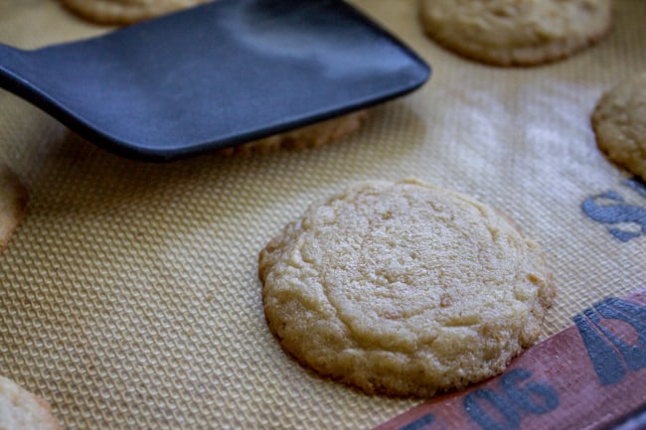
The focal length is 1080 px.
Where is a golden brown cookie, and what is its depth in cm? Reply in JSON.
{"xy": [403, 289], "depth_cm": 27.1}
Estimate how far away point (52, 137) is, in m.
0.327
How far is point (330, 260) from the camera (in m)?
0.279
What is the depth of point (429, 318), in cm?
26.4
